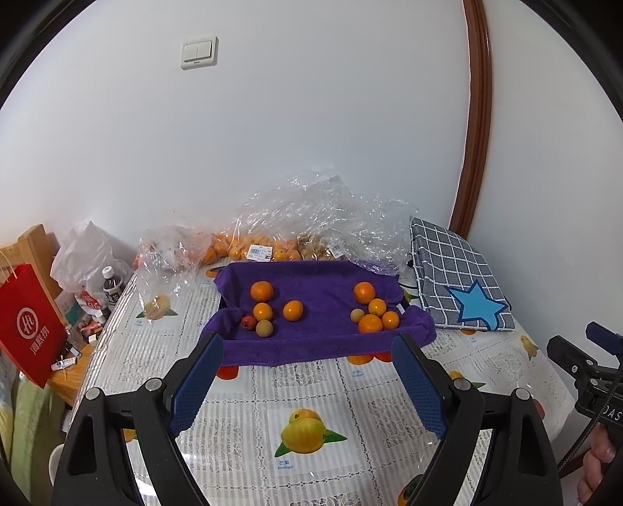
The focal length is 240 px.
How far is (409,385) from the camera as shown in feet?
0.296

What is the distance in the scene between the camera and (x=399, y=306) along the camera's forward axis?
432 millimetres

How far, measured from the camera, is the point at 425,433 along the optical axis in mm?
232

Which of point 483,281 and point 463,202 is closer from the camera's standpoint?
point 483,281

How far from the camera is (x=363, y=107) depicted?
0.493 metres

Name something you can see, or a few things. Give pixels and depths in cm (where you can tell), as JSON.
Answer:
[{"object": "purple towel", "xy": [312, 335]}, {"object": "blue star", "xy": [477, 304], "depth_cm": 42.0}, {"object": "bottle", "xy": [113, 288], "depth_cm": 42.7}, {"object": "red bag", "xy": [29, 323]}]

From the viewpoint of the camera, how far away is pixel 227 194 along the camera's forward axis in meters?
0.565

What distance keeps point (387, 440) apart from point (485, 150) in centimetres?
79.9

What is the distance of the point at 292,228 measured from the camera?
57.2cm

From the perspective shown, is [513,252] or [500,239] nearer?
[513,252]

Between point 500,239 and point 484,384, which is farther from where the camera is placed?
point 500,239

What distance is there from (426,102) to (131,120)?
0.800 metres

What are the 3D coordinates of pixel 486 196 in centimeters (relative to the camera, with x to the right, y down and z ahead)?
(56.6, -23.5, 57.3)

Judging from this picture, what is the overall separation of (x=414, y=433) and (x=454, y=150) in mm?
755

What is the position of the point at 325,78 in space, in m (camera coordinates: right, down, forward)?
(0.043, -0.465, 0.440)

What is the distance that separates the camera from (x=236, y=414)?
25.4 cm

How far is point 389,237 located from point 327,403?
37.2 cm

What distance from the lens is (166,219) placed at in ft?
1.849
